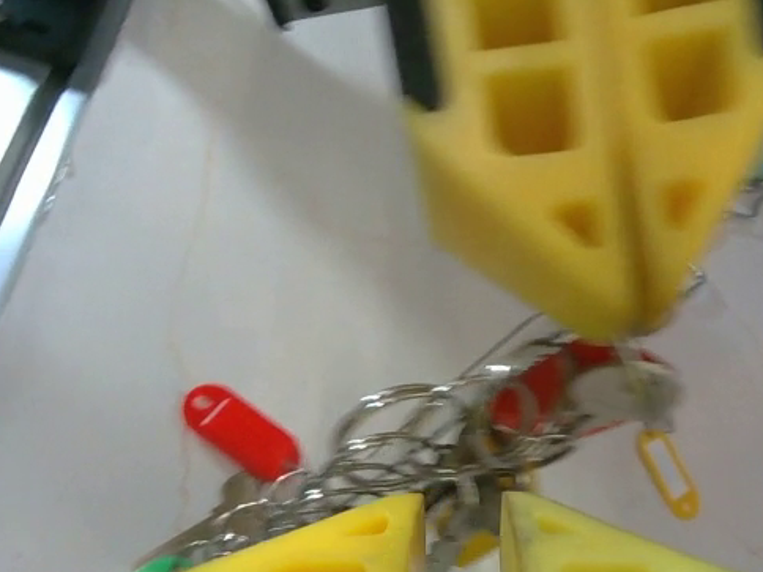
Quick one, camera's view: which side of the red tag @ (215, 412) is closer to the gripper, left or right?
A. right B. left
A
Suppose a camera move to centre the yellow-tagged key @ (673, 482) is too large. Which side of centre will the yellow-tagged key @ (673, 482) end up on, right or left?
A. left B. right
A
If a robot used the red tag @ (215, 412)'s position as its estimate of where the yellow-tagged key @ (673, 482) is, which way would that estimate be off in the image, right or left?
A. left B. right
A
